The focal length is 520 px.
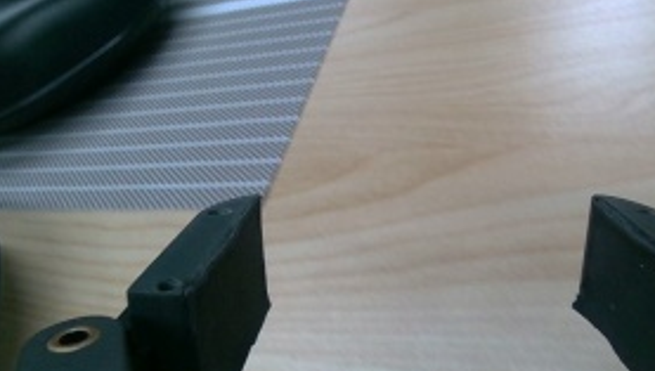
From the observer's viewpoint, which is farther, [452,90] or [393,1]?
[393,1]

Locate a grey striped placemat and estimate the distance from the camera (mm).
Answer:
[202, 116], 266 mm

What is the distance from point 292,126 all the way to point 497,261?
116mm

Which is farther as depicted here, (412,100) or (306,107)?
(306,107)

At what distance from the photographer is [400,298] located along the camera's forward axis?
16.0cm

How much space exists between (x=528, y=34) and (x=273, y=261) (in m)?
0.145

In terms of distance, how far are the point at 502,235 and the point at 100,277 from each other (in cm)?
16.0

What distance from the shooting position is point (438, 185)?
18.3 centimetres

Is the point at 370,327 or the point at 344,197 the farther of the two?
the point at 344,197

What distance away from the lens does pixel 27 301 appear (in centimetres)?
22.5

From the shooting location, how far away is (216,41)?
0.311 meters

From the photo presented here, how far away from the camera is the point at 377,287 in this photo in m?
0.167

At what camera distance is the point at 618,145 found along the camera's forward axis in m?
0.166

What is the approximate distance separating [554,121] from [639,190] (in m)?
0.041

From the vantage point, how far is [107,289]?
0.695 ft

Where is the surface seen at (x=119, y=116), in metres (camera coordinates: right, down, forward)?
(-0.112, -0.037, 0.294)

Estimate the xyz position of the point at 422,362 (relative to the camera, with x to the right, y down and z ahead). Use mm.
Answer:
(27, 51, 145)

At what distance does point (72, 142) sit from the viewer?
0.293 metres
